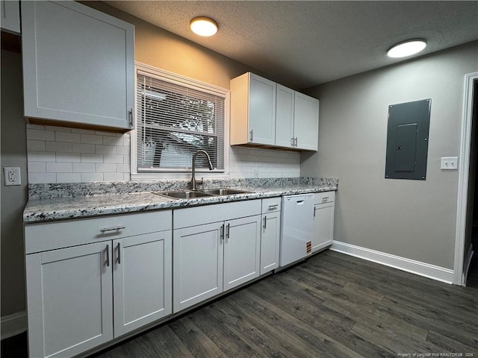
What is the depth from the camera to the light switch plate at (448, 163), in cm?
234.1
